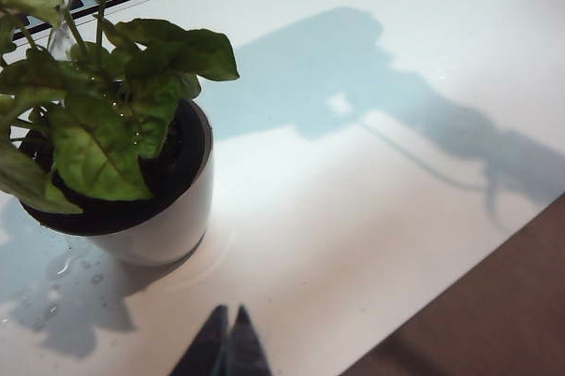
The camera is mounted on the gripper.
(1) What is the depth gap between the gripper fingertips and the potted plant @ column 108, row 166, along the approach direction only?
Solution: 11.0 centimeters.
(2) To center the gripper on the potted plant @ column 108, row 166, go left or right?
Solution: Left.
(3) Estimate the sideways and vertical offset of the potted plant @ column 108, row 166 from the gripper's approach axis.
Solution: Left 7.1 centimeters, down 2.5 centimeters.
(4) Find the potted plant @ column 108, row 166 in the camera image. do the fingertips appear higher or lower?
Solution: Lower.
